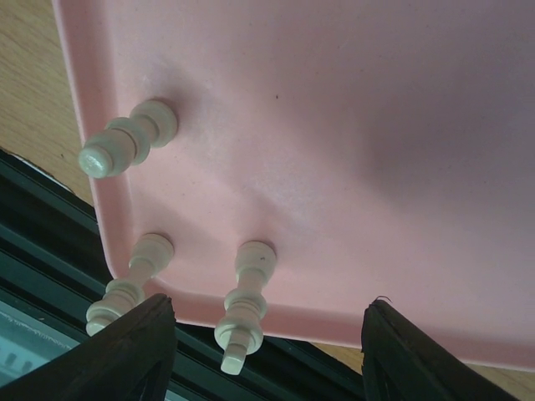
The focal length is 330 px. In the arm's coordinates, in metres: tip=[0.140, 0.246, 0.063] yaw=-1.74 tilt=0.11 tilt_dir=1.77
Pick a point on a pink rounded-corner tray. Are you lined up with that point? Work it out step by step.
Pink rounded-corner tray: at (355, 135)
Spot straight below the gripper: (284, 225)
Gap right in the picture ≈ 0.025 m
Gap up in the picture ≈ 0.040 m
Picture right, in the arm's axes = (cos(yaw), sin(yaw)) = (cos(-1.74), sin(-1.74)) = (-0.168, -0.986)
Picture up, in the arm's axes = (-sin(yaw), cos(yaw)) = (0.986, -0.168)
Move = gap right × picture right + gap up × picture up = 0.025 × (-0.168, -0.986) + 0.040 × (0.986, -0.168) = (0.035, -0.031) m
New position = tip + move = (0.140, 0.246) + (0.035, -0.031) = (0.175, 0.215) m
Distance to move = √(0.035² + (-0.031)²) = 0.047 m
Lined up (within 0.02 m)? 0.047 ≥ 0.02, so no
